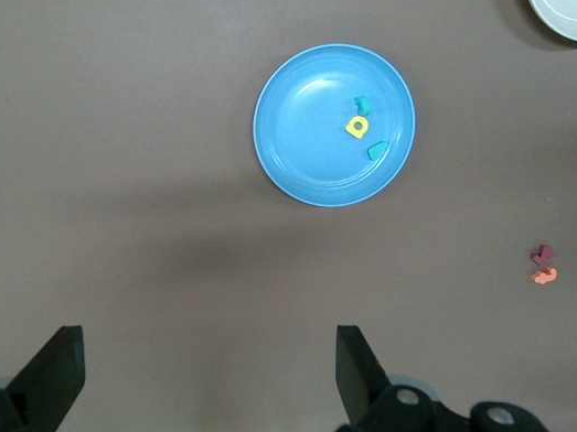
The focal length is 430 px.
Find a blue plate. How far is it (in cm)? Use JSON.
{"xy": [321, 165], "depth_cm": 54.2}
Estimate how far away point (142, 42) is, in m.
0.51
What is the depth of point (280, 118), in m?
0.53
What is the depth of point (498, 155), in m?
0.55
